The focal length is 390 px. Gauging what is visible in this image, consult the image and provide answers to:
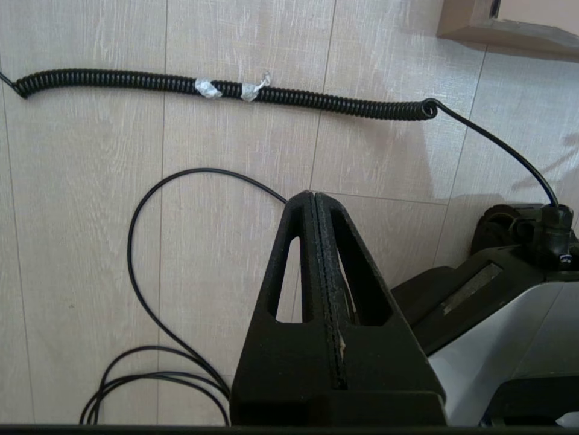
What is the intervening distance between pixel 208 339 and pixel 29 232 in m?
0.327

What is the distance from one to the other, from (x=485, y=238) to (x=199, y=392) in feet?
1.745

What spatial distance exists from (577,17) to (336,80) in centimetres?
30.0

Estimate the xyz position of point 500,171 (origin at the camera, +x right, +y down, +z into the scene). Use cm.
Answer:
(30.0, -6.5, 56.2)

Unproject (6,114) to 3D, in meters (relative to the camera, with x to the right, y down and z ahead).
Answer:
(-0.396, -0.144, 0.532)

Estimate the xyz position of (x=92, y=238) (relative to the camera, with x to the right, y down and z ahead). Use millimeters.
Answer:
(-304, 33, 591)

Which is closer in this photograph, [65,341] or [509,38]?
[509,38]

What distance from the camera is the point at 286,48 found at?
0.505m

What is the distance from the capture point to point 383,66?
51.1 cm

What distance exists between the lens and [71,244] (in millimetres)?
595

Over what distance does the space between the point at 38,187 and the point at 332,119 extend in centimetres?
43.9

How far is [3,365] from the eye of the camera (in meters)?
0.665

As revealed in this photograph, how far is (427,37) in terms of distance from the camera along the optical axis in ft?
1.641

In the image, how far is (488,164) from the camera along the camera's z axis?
558 millimetres

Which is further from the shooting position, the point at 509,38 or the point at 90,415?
the point at 90,415

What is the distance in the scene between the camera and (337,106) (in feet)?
1.654

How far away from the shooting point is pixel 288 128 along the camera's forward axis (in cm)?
53.9

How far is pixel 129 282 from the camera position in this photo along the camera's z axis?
61.5 cm

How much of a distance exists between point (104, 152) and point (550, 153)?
63.2cm

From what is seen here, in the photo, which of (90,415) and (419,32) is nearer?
(419,32)

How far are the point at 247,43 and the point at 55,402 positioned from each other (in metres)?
0.694
